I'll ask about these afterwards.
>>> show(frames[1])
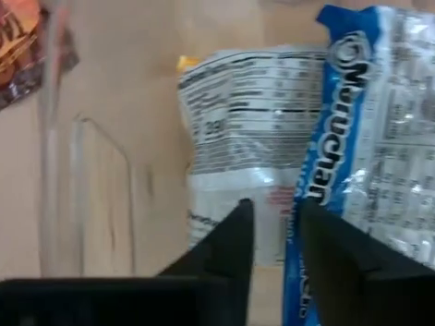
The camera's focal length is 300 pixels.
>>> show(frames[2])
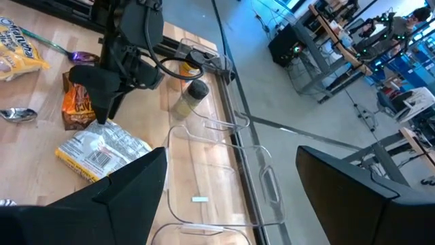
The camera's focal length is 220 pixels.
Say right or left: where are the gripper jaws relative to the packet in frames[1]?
Right
